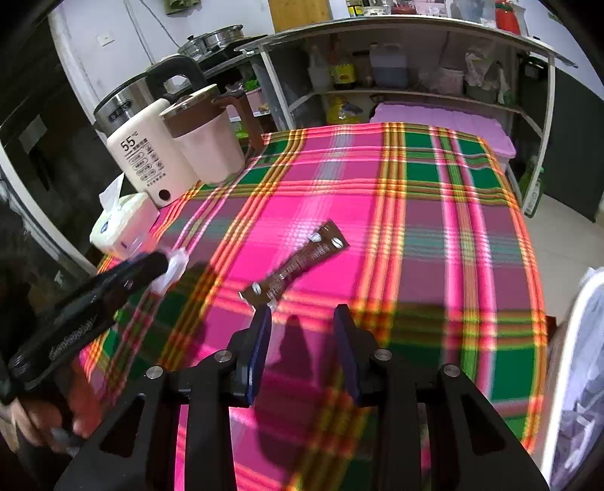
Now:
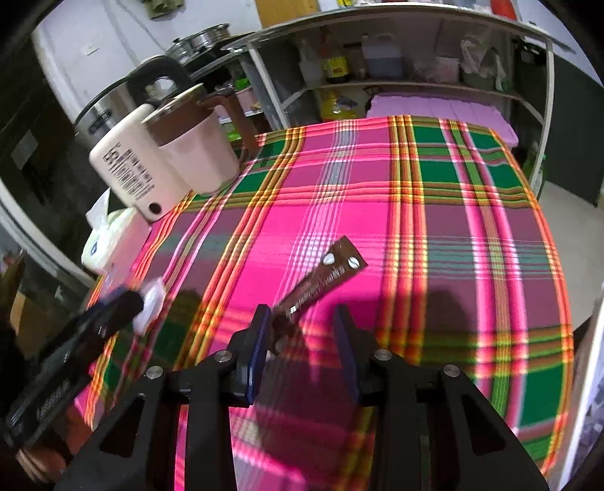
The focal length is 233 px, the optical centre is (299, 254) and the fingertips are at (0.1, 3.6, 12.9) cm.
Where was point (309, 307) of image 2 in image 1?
[296, 278]
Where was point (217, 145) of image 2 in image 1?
[227, 142]
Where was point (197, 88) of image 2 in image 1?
[211, 89]
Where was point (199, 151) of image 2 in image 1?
[210, 145]
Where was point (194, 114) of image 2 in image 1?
[207, 112]
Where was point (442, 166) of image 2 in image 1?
[426, 168]
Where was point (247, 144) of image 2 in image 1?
[253, 142]
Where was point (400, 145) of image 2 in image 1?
[390, 148]
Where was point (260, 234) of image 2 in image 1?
[259, 219]
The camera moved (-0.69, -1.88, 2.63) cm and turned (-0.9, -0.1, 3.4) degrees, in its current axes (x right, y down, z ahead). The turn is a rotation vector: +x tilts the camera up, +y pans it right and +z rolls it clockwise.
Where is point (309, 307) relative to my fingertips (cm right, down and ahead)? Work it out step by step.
Match in image 1: (296, 278)
Lens distortion: small
Without the rotation = (296, 278) rotated by (0.9, 0.1, -3.4) degrees = (298, 274)
Shift in y = 274 - 307 = -33 px
Pixels from centre = 274 - 254 = 20 px
Depth = (focal length · move down - pixels from centre · move ahead) / shift = (233 · (-1.88) - 20 · 2.63) / (-33) = (-438.04 - 52.6) / (-33) = -490.64 / (-33) = 14.9 cm
Right of the camera = (x - centre x) · depth / focal length = (309 - 299) · 14.9 / 233 = 0.6 cm
Down from the camera = (y - centre y) · depth / focal length = (307 - 254) · 14.9 / 233 = 3.4 cm
Offset = (right, down, depth) - fingertips = (0.6, 3.4, 14.9) - (0.1, 3.6, 12.9) = (0.5, -0.2, 2.0) cm
Between the fingers? no
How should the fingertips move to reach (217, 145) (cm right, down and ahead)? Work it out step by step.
Match in image 1: (227, 142)
Lens distortion: too large to triangulate
Depth by eye ≈ 24.2 cm
Right of the camera ≈ -9.7 cm
Down from the camera ≈ -12.9 cm
Offset = (right, down, depth) - fingertips = (-9.7, -12.9, 24.2) - (0.1, 3.6, 12.9) = (-9.8, -16.5, 11.3) cm
Between the fingers? no
